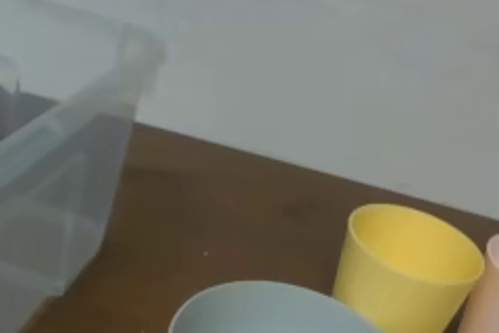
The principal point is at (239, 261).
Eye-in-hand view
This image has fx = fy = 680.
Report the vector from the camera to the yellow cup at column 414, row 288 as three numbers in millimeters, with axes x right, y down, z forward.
(88, 13, 337)
